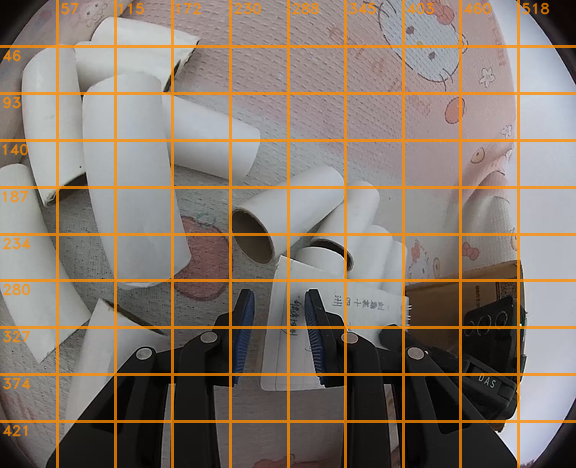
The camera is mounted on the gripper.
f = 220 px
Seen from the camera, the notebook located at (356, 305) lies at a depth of 15.4 cm.
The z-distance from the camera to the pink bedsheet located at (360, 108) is 21.5 cm.
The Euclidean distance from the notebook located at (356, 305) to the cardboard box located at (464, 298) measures 21.1 cm.
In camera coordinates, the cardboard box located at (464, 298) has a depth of 22.7 cm.
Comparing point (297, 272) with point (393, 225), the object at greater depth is point (393, 225).
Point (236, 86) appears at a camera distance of 16.6 cm.
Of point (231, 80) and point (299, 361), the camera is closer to point (299, 361).
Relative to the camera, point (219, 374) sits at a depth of 6.0 cm.
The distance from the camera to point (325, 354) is 7.1 cm.
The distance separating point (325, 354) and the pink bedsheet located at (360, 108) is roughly 25.3 cm.
